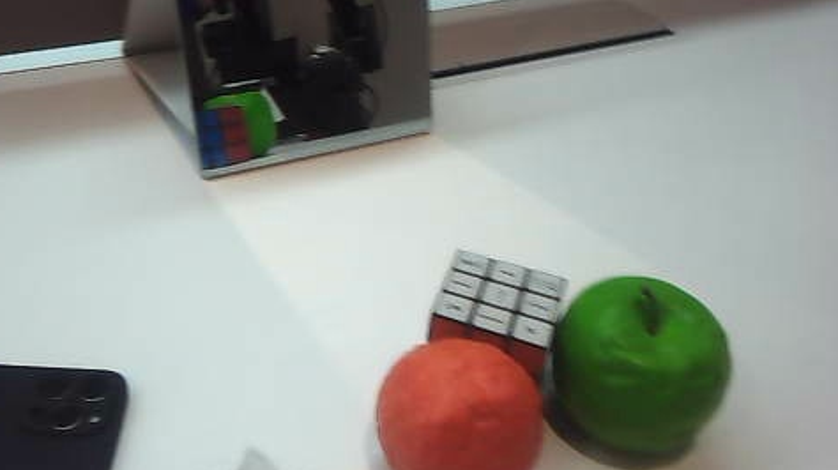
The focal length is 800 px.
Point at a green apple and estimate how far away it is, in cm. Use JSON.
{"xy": [639, 352], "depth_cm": 36.0}
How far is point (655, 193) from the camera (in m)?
0.584
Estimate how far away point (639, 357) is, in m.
0.358
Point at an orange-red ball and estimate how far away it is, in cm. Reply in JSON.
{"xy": [458, 410], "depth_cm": 32.9}
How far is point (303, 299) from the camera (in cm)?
47.9
